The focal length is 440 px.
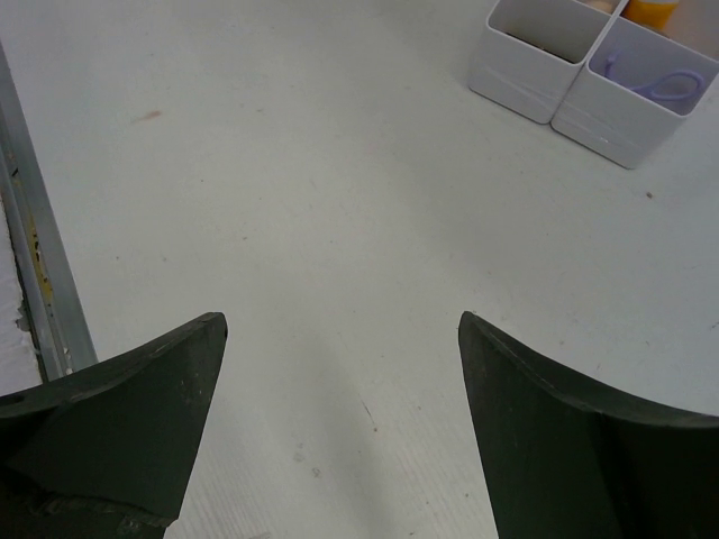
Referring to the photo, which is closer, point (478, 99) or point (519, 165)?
point (519, 165)

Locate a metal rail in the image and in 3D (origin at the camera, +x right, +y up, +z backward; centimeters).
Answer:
[39, 281], at (-25.8, -0.4, -35.1)

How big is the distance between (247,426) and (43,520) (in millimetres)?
242

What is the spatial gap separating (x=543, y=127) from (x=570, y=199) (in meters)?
0.086

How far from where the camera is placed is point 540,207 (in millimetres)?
391

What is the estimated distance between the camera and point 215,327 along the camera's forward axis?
5.64 inches

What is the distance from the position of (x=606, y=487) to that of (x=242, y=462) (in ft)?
0.890

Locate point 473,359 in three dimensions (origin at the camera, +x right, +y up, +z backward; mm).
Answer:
(34, -25, -133)

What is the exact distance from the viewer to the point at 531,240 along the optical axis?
0.375 meters

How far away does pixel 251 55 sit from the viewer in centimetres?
46.3

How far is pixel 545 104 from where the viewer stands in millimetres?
412

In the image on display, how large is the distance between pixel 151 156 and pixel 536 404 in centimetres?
40.9

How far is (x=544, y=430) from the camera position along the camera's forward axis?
8.3cm

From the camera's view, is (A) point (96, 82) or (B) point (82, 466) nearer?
(B) point (82, 466)

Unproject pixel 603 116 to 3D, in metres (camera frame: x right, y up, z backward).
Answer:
(0.216, 0.142, -0.386)

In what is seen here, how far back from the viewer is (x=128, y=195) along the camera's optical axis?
1.248 ft

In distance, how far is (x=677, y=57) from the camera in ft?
1.175

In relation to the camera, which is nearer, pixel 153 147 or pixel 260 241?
pixel 260 241
